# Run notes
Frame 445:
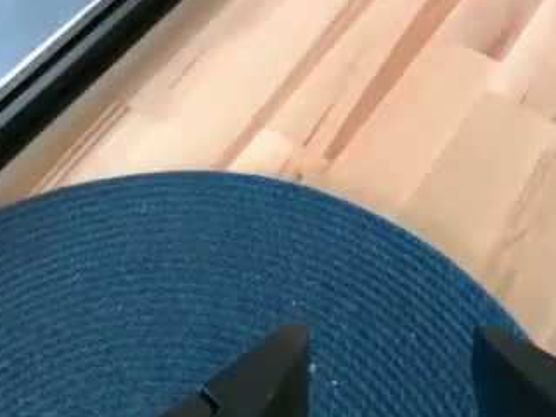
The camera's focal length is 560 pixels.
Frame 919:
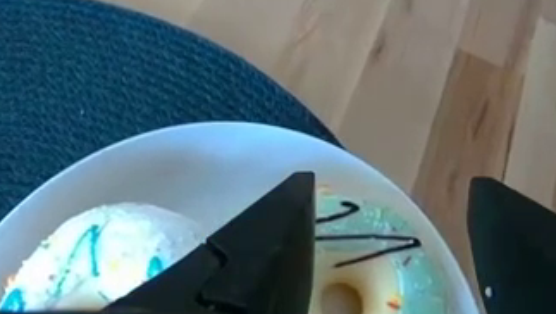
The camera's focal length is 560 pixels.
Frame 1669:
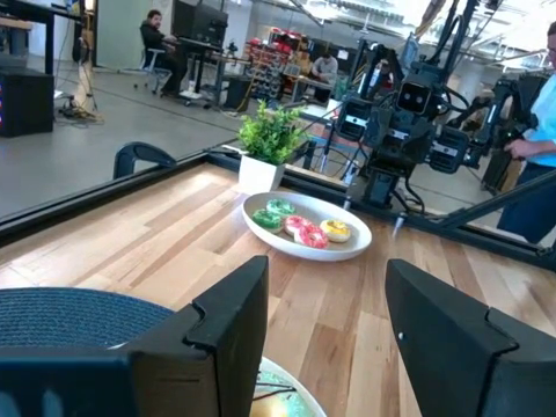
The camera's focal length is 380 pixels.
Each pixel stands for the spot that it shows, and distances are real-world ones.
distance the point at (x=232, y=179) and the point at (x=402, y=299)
67.7 cm
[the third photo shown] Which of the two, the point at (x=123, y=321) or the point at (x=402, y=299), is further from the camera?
The point at (x=123, y=321)
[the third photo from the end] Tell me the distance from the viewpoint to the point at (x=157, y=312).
26.1 cm
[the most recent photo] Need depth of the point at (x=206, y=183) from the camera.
69.9 cm
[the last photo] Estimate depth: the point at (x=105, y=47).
491.9 cm
